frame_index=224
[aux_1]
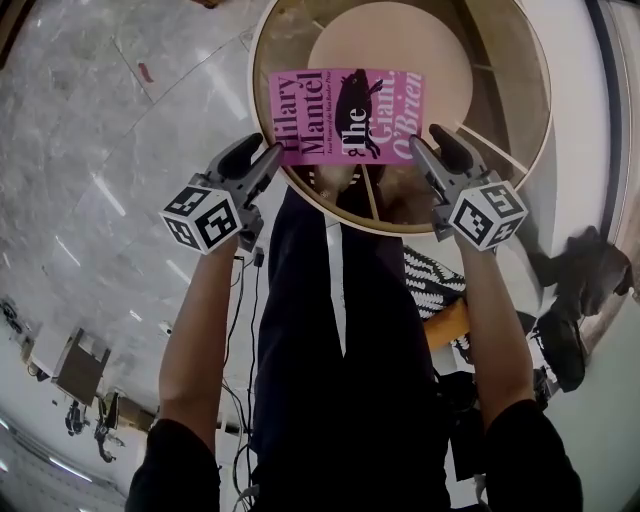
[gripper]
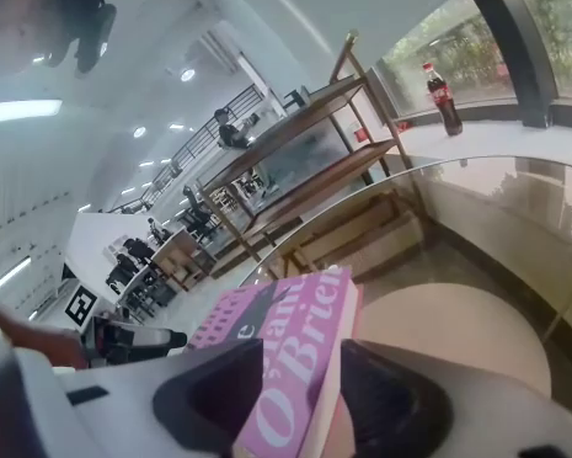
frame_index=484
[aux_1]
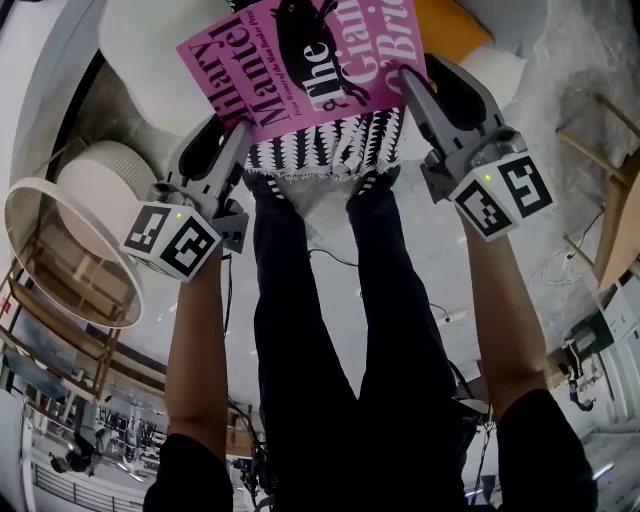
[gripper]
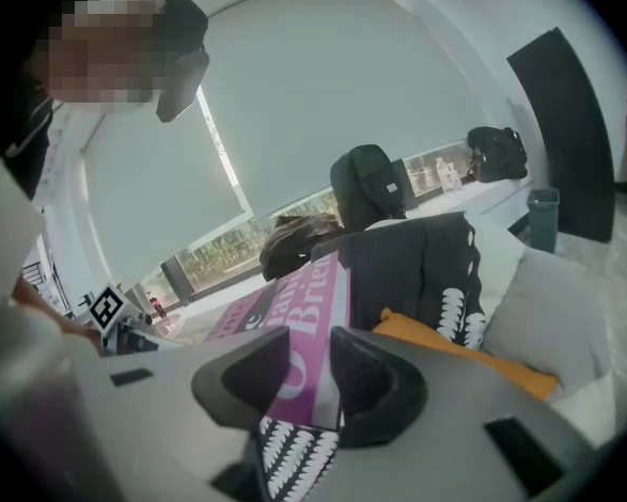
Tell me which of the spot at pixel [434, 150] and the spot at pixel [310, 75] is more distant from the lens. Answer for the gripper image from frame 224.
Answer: The spot at pixel [310, 75].
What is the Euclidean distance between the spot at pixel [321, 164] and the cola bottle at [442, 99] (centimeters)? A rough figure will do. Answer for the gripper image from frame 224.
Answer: 80 cm.
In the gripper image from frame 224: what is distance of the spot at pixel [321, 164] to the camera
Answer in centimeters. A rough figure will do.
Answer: 117 cm.
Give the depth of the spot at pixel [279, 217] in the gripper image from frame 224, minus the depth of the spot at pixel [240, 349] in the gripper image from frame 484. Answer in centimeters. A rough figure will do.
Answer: 56 cm.
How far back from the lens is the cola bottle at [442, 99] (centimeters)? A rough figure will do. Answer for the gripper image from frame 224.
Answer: 41 cm.
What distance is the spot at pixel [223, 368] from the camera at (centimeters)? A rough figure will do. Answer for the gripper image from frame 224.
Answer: 6 cm.
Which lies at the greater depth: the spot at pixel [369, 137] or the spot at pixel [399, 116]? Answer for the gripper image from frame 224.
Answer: The spot at pixel [399, 116].
